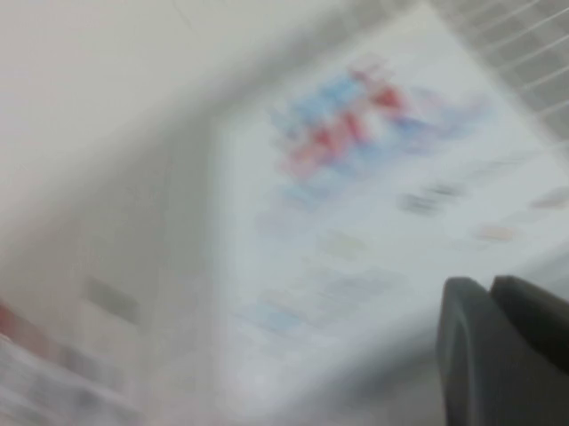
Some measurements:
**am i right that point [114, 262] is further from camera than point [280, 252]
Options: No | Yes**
Yes

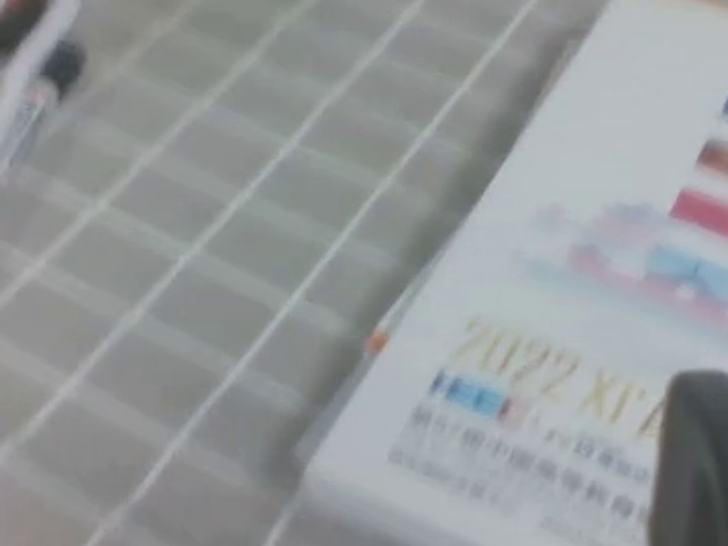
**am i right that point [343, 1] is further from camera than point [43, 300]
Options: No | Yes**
Yes

